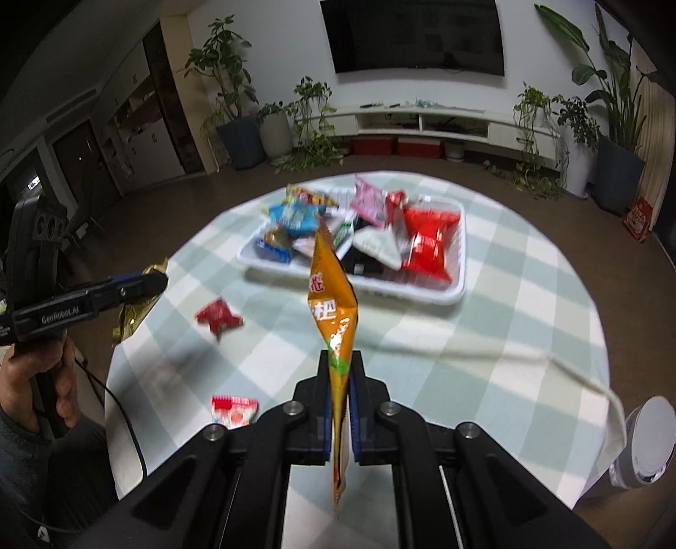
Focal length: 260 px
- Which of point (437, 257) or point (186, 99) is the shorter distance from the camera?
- point (437, 257)
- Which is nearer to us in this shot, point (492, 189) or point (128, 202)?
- point (492, 189)
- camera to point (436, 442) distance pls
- ~0.2 feet
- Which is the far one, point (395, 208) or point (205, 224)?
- point (205, 224)
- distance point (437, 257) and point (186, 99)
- ~10.3 feet
